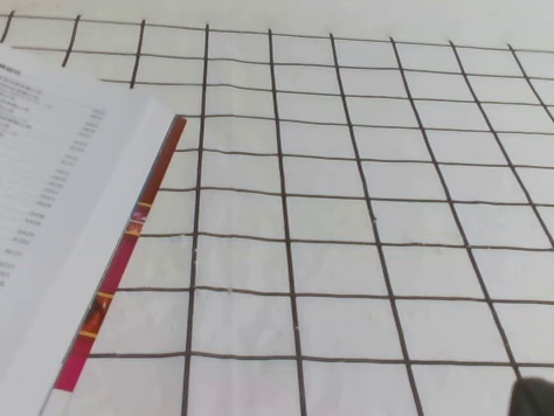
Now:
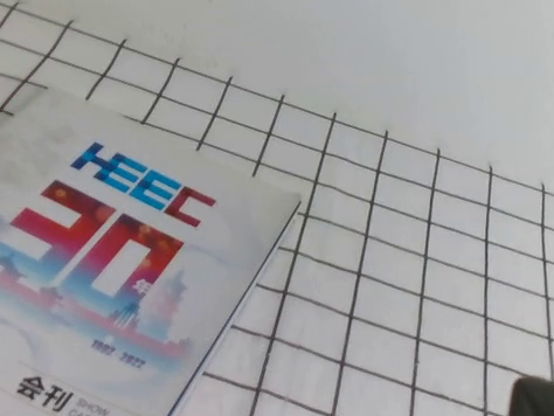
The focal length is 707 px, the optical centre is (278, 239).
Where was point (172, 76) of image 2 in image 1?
[9, 26]
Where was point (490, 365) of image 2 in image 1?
[458, 202]
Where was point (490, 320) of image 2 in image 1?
[442, 163]
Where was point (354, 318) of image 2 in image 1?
[289, 194]
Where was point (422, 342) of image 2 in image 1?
[375, 199]
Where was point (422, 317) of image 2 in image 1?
[366, 176]
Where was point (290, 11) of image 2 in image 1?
out of view
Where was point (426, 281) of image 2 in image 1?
[358, 144]
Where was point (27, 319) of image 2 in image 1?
out of view
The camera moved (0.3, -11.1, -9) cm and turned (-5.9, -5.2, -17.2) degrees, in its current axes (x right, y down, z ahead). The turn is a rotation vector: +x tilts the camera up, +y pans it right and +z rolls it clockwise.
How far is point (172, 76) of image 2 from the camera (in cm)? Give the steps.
Match in image 1: (9, 26)
Lens distortion: small
Corrected for the turn = (9, 26) rotated by (5.9, 5.2, 17.2) degrees = (156, -111)
Parallax in y = -111 - 76 = -187 px
Pixels from centre = -111 - 239 = -350 px
Depth = (focal length * move down - pixels from centre * move ahead) / parallax = (707 * (-11.1) - (-350) * (-9)) / (-187) = (-7847.7 - 3150) / (-187) = -10997.7 / (-187) = 58.8 cm
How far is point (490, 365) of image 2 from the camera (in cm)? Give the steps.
Match in image 1: (458, 202)
Lens distortion: small
Corrected for the turn = (458, 202) rotated by (5.9, 5.2, 17.2) degrees = (543, 194)
Parallax in y = 194 - 365 = -171 px
Pixels from centre = 194 - 239 = -45 px
Depth = (focal length * move down - pixels from centre * move ahead) / parallax = (707 * (-11.1) - (-45) * (-9)) / (-171) = (-7847.7 - 405) / (-171) = -8252.7 / (-171) = 48.3 cm
